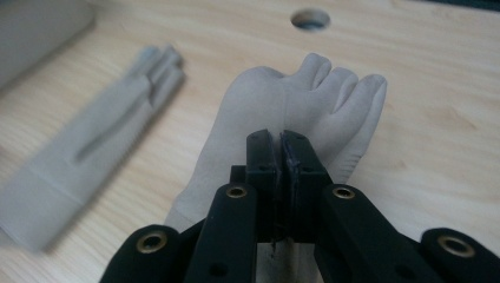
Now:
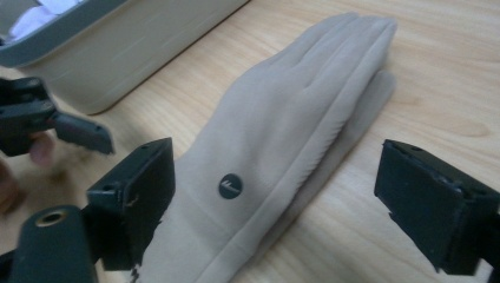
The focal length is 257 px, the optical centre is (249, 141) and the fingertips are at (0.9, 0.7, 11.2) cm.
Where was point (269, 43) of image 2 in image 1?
[105, 62]
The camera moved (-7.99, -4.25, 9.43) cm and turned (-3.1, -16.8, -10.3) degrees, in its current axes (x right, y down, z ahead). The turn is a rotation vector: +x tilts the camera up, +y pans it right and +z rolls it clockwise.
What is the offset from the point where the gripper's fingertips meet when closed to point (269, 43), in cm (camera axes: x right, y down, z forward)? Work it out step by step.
Match in image 1: (105, 62)
Lens distortion: small
Corrected for the turn = (105, 62) rotated by (3.1, 16.8, 10.3) degrees = (206, 39)
Parallax in x = 206 - 269 = -63 px
Pixels from centre = 206 - 249 = -43 px
Depth = (focal length * move right - pixels from centre * move ahead) / parallax = (257 * (-7.99) - (-43) * 9.43) / (-63) = (-2053.43 - (-405.49)) / (-63) = -1647.94 / (-63) = 26.2 cm
Right of the camera = (x - centre x) * depth / focal length = (269 - 249) * 26.2 / 257 = 2.0 cm
Down from the camera = (y - centre y) * depth / focal length = (43 - 141) * 26.2 / 257 = -10.0 cm
From the fingertips = (right, down, depth) - fingertips = (2.0, -10.0, 26.2) - (0.9, 0.7, 11.2) = (1.1, -10.7, 15.0) cm
Would the fingertips close on that exact spot? no
